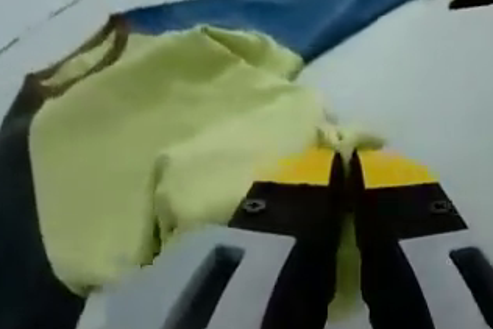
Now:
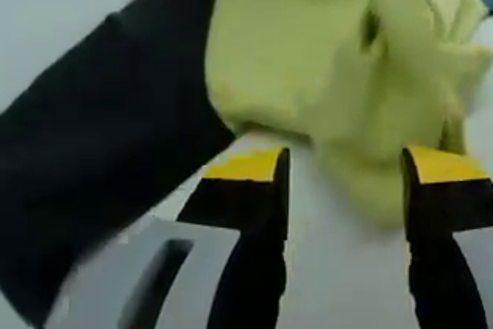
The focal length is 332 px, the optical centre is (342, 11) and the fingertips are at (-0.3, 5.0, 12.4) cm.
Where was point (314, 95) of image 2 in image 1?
[136, 244]
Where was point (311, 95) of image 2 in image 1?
[133, 245]
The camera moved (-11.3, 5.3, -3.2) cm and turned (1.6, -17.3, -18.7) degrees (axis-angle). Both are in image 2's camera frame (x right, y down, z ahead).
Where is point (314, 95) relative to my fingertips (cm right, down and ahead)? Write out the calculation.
In image 1: (136, 244)
Lens distortion: too large to triangulate
Depth by eye ≈ 20.0 cm
Right of the camera = (x - centre x) × depth / focal length = (314 - 342) × 20.0 / 332 = -1.7 cm
Down from the camera = (y - centre y) × depth / focal length = (95 - 11) × 20.0 / 332 = 5.1 cm
From the fingertips = (right, down, depth) - fingertips = (-1.7, 5.1, 20.0) - (-0.3, 5.0, 12.4) = (-1.4, 0.1, 7.6) cm
Between the fingers? no
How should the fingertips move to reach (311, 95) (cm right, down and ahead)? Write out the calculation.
In image 1: (133, 245)
Lens distortion: too large to triangulate
Depth by eye ≈ 20.0 cm
Right of the camera = (x - centre x) × depth / focal length = (311 - 342) × 20.0 / 332 = -1.9 cm
Down from the camera = (y - centre y) × depth / focal length = (95 - 11) × 20.0 / 332 = 5.1 cm
From the fingertips = (right, down, depth) - fingertips = (-1.9, 5.1, 20.0) - (-0.3, 5.0, 12.4) = (-1.6, 0.1, 7.6) cm
Between the fingers? no
